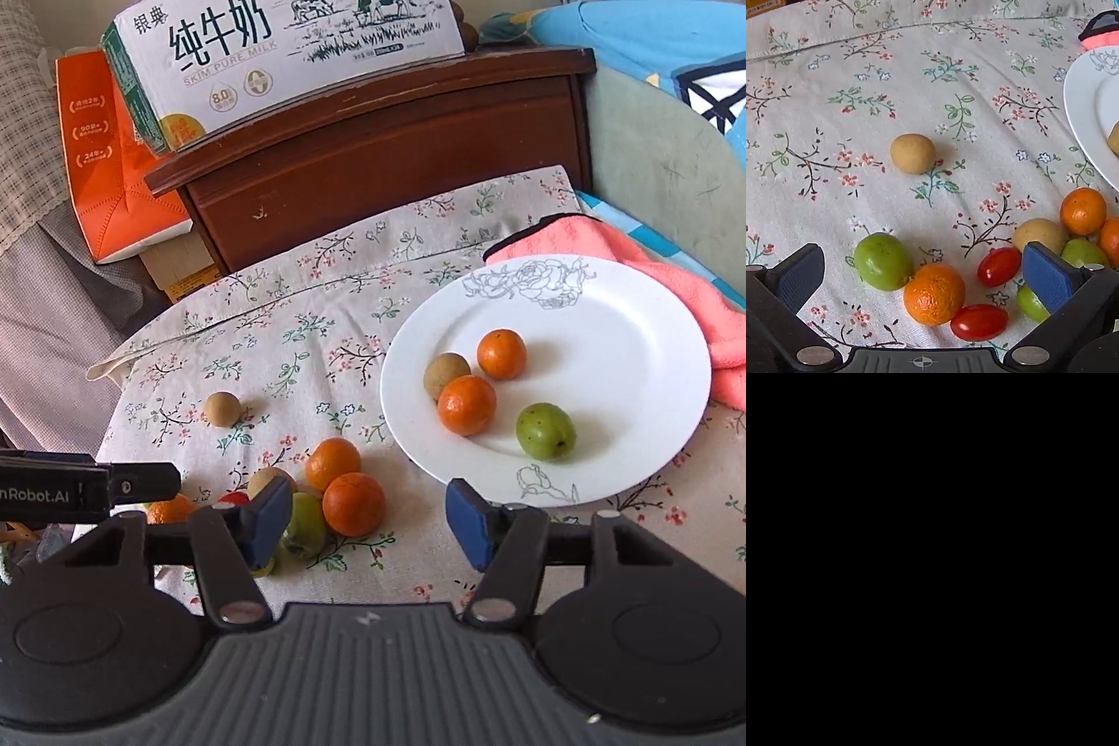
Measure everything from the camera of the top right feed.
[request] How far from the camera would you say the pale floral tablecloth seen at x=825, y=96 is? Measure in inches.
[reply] 11.1 inches.
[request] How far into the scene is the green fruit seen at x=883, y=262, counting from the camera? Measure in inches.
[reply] 7.1 inches.
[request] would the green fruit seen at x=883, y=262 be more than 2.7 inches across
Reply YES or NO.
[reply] NO.
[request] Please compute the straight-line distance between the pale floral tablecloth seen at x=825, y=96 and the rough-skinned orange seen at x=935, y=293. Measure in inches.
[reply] 7.1 inches.
